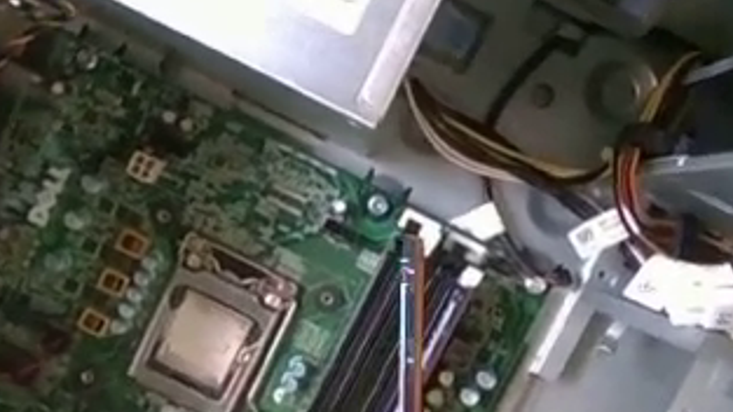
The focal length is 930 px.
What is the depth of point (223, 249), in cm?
37.8
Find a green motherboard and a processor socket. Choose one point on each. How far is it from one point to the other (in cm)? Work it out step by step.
Green motherboard: pixel (148, 286), depth ≈ 38.3 cm
Processor socket: pixel (223, 314), depth ≈ 38.0 cm
Difference in the image plane ≈ 3.4 cm
Depth difference = 38.3 - 38.0 = 0.3 cm
Straight-line distance = √(difference in the image plane² + depth difference²) = √(3.4² + 0.3²) = 3.4 cm
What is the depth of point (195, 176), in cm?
37.9
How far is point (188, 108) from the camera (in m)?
0.376
